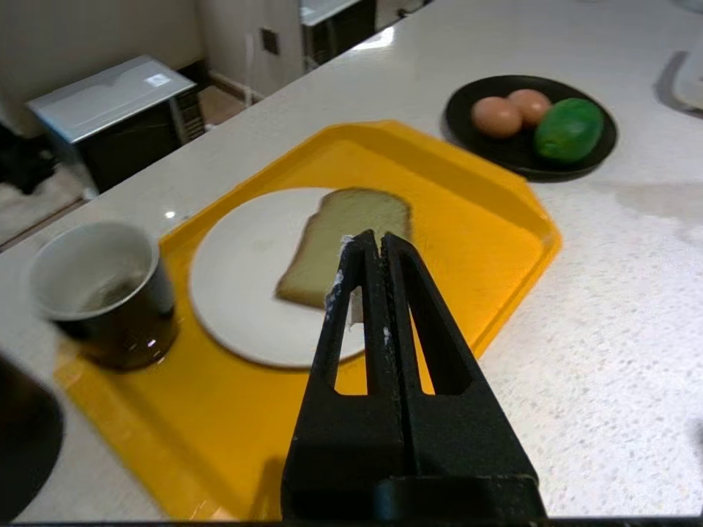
Query: If the image's left-right axis were kept as is, which side of the mug at <97, 279> would the bread at <358, 209> be on: right or left?
A. left B. right
Result: B
Query: Which direction should the mug at <97, 279> be nudged, left or right, to bring it sideways toward the bread at <358, 209> in the picture?
A. left B. right
Result: B
